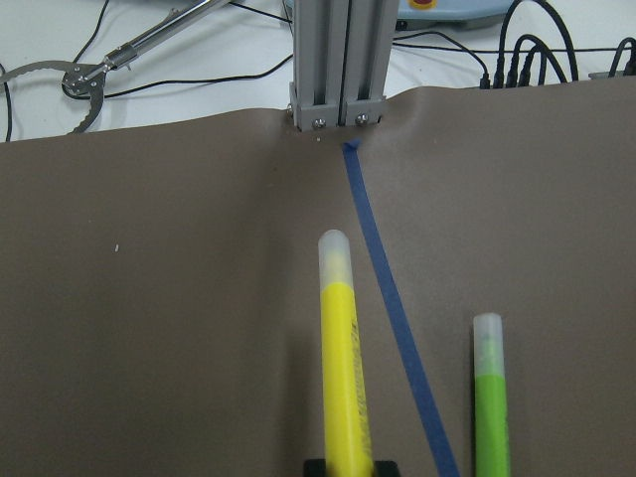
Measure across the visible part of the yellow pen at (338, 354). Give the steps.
Real size ≈ 1.5 cm
Endpoints: (322, 355), (359, 353)
Size in the image = √((359 - 322)² + (355 - 353)²) = 37 px
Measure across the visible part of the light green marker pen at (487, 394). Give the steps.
Real size ≈ 1.5 cm
Endpoints: (475, 395), (505, 394)
Size in the image = √((505 - 475)² + (395 - 394)²) = 30 px
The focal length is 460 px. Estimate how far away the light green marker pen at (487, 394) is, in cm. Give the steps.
Distance from the camera = focal length × real size / size in the image = 460 × 1.5 / 30 = 23.0 cm
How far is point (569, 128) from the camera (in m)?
0.365
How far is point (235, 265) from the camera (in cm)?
28.7
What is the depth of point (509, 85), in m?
0.496
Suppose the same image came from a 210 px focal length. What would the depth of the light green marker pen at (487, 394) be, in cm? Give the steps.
Distance from the camera = focal length × real size / size in the image = 210 × 1.5 / 30 = 10.5 cm
